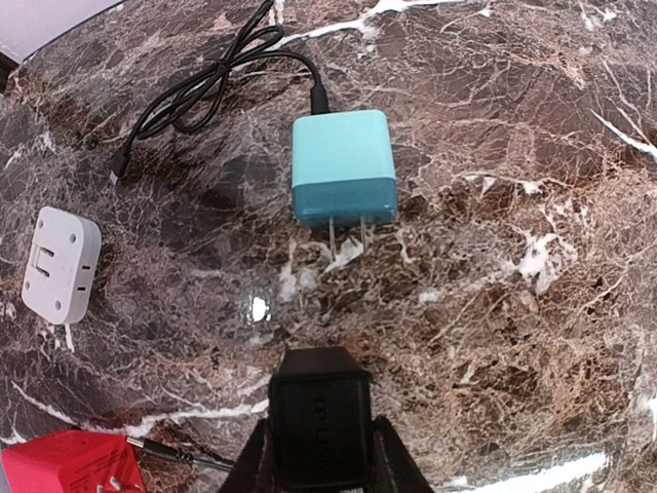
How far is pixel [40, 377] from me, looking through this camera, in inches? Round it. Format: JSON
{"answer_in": 7}
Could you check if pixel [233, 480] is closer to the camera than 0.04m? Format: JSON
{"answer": false}
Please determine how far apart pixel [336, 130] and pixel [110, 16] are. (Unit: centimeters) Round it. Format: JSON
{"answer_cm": 24}
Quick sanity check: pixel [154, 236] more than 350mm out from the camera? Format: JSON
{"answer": false}
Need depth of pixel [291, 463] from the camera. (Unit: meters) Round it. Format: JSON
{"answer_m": 0.08}
